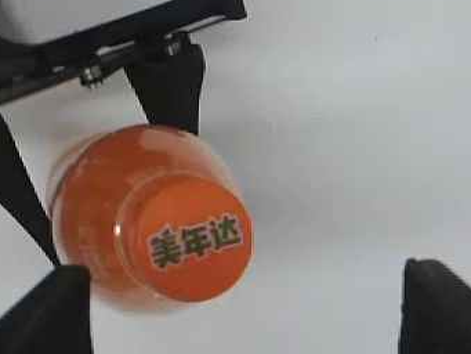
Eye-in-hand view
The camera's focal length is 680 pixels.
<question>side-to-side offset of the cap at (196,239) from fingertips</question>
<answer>Something like 1.2 centimetres left.</answer>
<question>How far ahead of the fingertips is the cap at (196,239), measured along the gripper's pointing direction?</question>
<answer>Approx. 4.0 centimetres.</answer>
